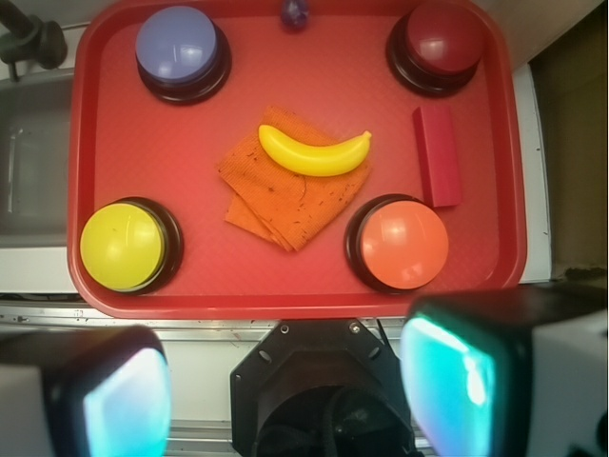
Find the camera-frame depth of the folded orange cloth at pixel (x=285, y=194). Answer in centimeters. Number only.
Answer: 28.3
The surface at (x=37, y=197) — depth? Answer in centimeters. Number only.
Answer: 30.4
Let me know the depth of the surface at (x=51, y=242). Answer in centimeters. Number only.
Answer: 30.2
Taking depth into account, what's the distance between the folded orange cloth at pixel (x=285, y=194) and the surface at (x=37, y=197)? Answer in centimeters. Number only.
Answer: 25.5
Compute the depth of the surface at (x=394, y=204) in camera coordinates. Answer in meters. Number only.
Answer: 0.261
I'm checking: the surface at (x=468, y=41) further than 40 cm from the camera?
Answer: nope
